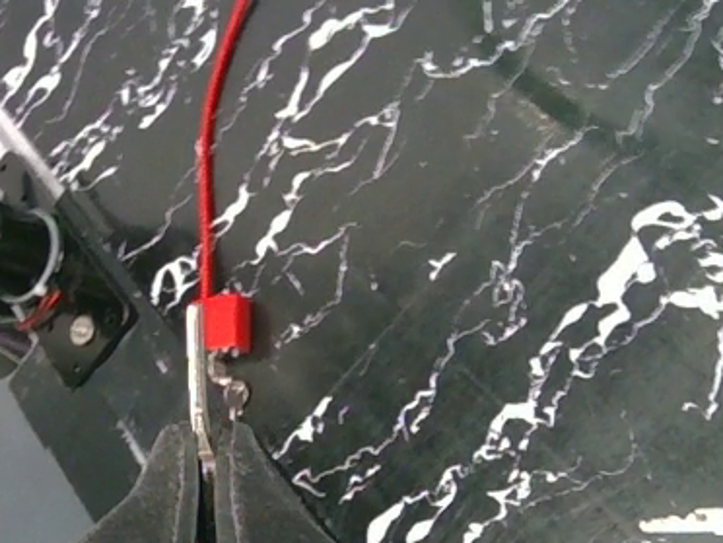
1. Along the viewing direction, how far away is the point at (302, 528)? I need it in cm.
9.4 cm
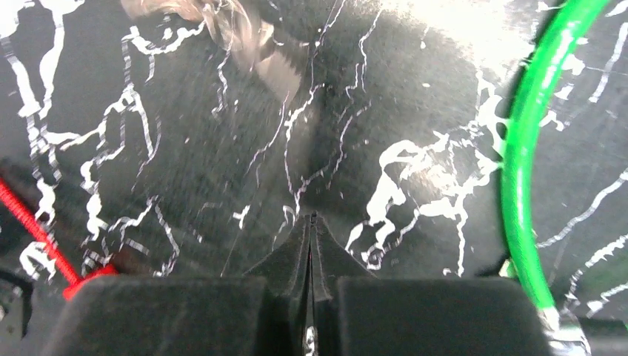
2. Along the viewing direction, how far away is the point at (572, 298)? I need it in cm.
18.7 cm
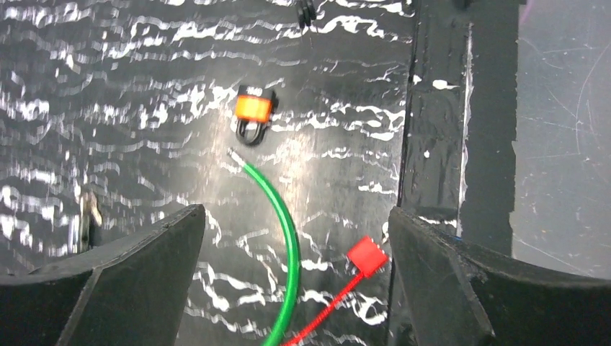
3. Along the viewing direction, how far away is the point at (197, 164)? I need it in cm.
39.7 cm
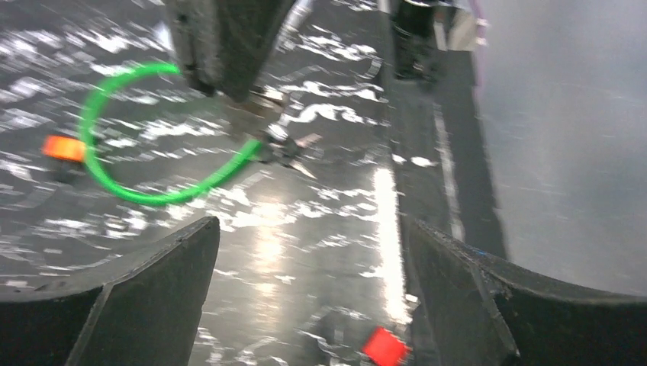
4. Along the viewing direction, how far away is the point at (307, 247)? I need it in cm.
38.4 cm
